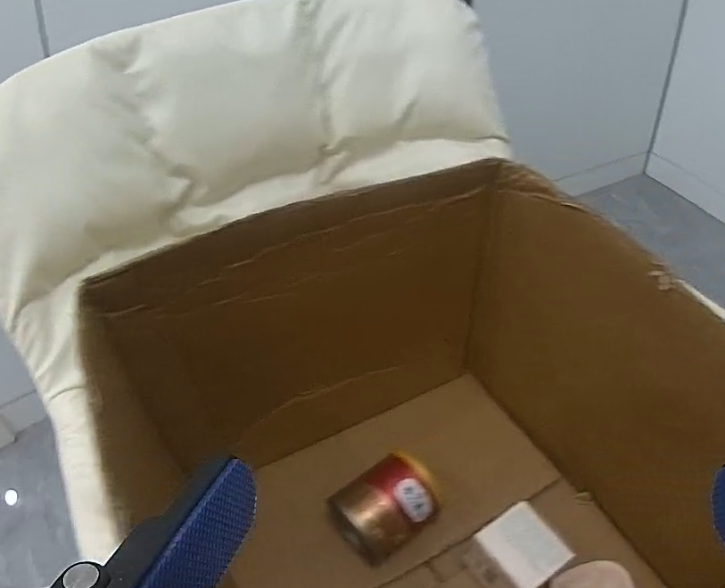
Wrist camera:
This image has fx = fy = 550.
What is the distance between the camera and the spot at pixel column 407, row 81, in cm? approximately 48.5 cm
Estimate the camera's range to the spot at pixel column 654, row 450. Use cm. approximately 29.5 cm
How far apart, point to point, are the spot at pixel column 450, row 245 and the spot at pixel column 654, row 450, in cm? approximately 19.6 cm
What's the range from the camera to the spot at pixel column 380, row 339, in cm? approximately 40.7 cm
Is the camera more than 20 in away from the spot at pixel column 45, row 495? yep
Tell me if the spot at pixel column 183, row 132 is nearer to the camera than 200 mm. nope
